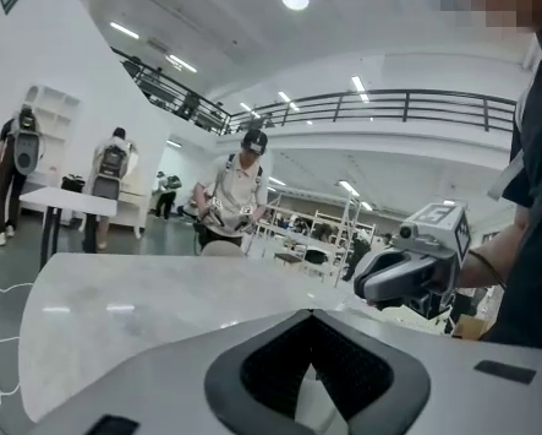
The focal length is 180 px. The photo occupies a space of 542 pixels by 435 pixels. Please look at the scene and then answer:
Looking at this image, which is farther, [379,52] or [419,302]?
[379,52]

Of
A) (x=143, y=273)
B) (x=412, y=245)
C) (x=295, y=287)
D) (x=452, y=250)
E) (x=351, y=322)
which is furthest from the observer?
(x=295, y=287)

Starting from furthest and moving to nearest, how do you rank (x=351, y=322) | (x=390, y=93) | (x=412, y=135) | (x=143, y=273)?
(x=390, y=93), (x=412, y=135), (x=143, y=273), (x=351, y=322)

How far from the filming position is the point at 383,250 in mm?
233

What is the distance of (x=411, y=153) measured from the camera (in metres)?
1.89

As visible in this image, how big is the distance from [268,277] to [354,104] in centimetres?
340.2

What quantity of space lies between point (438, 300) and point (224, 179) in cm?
136.5

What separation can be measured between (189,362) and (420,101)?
359.3cm

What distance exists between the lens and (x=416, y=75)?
2.17 m

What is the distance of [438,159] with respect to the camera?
1.70m

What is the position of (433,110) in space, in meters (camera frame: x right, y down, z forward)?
(2.385, -1.671, 1.885)

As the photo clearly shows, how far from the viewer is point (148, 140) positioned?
3073 mm

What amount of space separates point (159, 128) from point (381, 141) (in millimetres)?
3846

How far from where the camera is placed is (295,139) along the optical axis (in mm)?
3319

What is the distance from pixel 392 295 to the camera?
0.528 feet

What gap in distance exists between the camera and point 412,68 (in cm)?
221.1

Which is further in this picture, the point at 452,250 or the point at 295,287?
the point at 295,287

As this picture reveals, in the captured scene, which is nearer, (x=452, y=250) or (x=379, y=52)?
(x=452, y=250)

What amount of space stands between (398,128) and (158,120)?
405.1 centimetres

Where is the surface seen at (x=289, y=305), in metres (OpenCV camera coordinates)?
(0.061, 0.332, 0.654)

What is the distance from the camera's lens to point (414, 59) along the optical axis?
7.191 feet

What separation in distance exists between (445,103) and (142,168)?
521.5 cm

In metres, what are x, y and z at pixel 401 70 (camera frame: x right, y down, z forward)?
(2.322, -2.840, 2.359)
